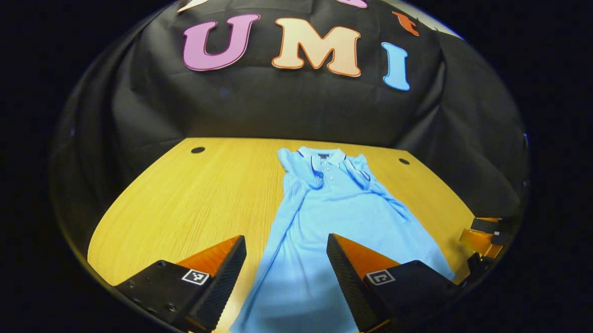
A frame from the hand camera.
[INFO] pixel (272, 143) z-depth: 588 millimeters.
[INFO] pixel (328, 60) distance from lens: 455 millimeters.
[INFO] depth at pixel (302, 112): 576 millimeters.
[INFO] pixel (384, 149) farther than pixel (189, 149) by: 165 millimeters.
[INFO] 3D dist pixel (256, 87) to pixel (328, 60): 286 millimeters.
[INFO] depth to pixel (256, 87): 502 millimeters.
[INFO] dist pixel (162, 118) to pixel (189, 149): 239 millimeters.
